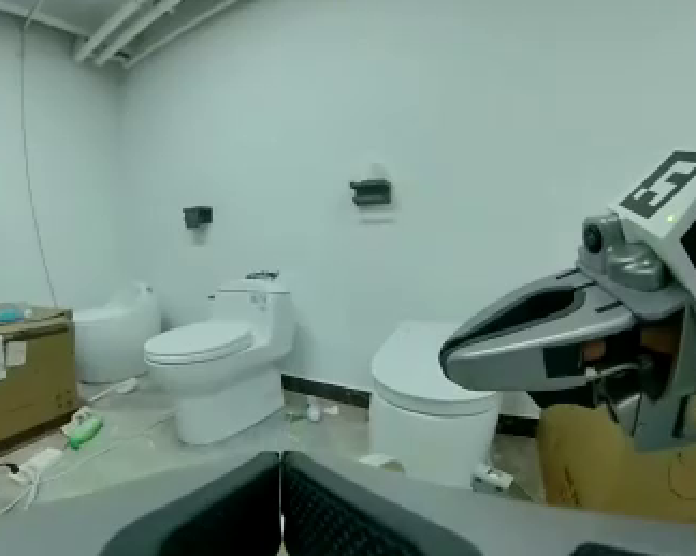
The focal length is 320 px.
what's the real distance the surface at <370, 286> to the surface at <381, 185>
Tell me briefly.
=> Roughly 0.5 meters.
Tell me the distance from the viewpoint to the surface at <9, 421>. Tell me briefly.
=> Approximately 0.8 meters.
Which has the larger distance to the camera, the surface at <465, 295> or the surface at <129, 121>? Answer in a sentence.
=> The surface at <129, 121> is the farther one.
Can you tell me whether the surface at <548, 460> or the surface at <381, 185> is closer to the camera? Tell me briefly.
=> The surface at <548, 460>.
